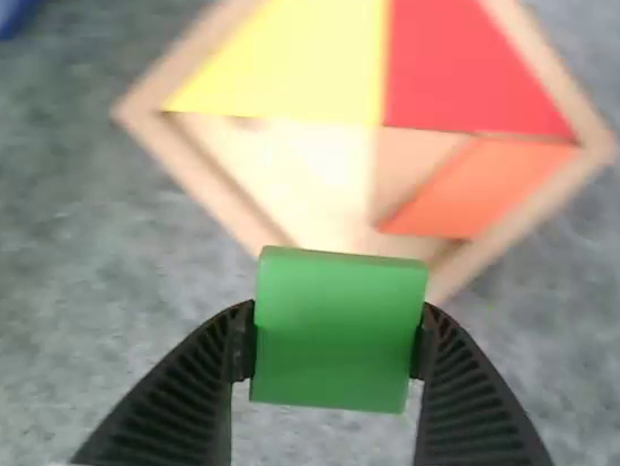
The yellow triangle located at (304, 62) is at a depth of 17.3 cm.
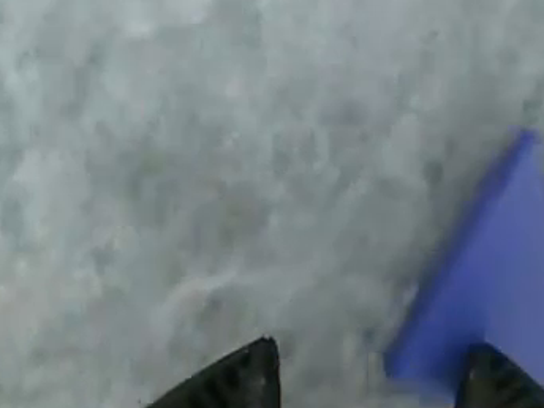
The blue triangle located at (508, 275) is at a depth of 13.7 cm.
